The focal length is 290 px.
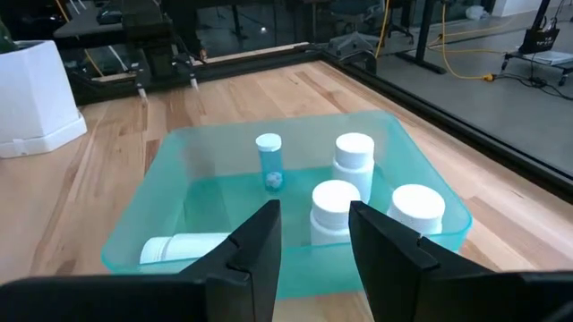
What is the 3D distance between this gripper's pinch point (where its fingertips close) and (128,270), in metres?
0.145

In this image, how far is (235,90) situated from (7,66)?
0.329 meters

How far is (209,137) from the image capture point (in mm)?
326

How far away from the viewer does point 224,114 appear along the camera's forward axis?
0.498m

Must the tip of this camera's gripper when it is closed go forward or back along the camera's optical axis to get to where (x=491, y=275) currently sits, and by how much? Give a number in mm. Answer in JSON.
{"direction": "back", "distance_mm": 68}

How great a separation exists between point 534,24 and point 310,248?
3.641 meters

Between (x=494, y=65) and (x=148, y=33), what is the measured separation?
3250 millimetres

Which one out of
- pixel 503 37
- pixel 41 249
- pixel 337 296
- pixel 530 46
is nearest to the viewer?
pixel 337 296

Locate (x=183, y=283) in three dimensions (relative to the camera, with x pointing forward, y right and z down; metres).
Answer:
(0.036, -0.013, 0.015)

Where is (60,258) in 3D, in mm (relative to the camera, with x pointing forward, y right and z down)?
(271, -215, 89)

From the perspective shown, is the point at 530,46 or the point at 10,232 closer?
the point at 10,232

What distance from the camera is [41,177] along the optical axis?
378mm

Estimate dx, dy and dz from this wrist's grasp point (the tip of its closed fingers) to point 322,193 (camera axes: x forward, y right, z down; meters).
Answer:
(0.102, 0.013, 0.004)

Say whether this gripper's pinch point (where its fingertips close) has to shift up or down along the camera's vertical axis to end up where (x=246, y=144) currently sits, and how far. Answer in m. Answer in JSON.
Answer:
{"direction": "up", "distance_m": 0.040}

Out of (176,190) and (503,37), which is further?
(503,37)

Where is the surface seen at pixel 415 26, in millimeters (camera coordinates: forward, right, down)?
(3580, 1542, -1682)

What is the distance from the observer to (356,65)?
60.7 cm

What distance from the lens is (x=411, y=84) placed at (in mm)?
2582

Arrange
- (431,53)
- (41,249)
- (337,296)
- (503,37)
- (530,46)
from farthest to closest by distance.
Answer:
1. (503,37)
2. (431,53)
3. (530,46)
4. (41,249)
5. (337,296)

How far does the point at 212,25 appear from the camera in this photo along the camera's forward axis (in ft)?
9.803

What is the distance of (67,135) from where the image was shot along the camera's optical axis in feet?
1.455

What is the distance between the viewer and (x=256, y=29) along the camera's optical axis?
3029mm

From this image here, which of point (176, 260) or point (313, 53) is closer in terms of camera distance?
point (176, 260)

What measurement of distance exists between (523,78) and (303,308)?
3.208 metres

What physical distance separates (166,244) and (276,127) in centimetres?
16.3

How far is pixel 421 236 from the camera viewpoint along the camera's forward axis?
75 millimetres

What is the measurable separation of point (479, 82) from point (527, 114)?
609mm
